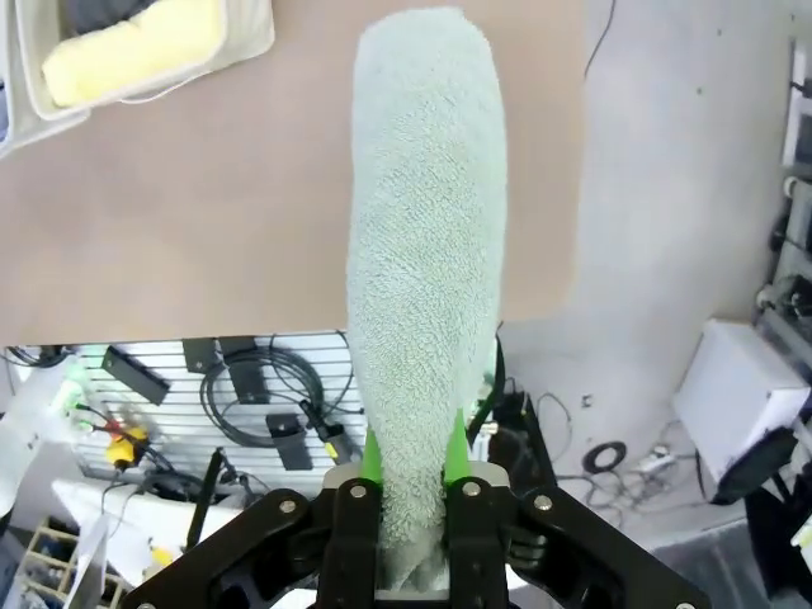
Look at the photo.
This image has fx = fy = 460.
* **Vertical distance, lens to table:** 48.7 cm
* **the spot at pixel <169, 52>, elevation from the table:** 10.8 cm
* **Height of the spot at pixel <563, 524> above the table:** 43.4 cm
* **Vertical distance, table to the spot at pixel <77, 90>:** 10.4 cm
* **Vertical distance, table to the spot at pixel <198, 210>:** 0.0 cm
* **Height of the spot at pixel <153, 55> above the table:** 10.7 cm
